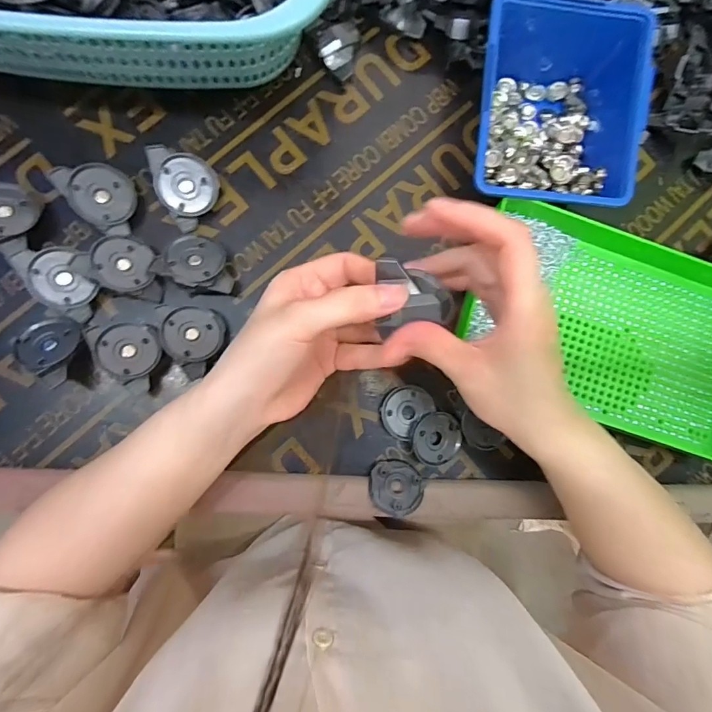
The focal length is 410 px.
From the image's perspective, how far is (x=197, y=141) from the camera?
33.2 cm

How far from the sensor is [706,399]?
0.35m

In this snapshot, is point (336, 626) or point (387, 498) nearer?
point (336, 626)

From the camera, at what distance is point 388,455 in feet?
1.09

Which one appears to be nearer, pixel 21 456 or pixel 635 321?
pixel 21 456

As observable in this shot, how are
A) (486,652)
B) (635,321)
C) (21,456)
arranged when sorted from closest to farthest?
(486,652), (21,456), (635,321)

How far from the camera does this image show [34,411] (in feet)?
1.02

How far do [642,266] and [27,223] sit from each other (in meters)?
0.48

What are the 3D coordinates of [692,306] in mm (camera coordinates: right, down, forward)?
(285, -42, 353)

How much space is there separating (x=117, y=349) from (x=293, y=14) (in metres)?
0.25

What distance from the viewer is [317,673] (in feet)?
0.78

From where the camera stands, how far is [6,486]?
0.30 metres

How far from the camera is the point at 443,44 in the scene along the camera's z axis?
349 millimetres

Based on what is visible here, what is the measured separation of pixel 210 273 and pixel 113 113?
0.16 meters

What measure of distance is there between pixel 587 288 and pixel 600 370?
6.9 centimetres

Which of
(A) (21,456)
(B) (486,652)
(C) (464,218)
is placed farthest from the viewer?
(A) (21,456)

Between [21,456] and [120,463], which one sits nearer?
[120,463]

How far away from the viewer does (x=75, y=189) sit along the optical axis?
11.55 inches

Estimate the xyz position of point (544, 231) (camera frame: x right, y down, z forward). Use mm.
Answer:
(151, -100, 335)

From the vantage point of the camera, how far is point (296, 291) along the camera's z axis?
247 millimetres

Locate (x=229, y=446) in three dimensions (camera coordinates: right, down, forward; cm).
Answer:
(-7.6, 5.4, 24.7)

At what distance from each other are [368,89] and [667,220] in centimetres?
28.5

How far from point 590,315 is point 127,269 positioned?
0.36 meters
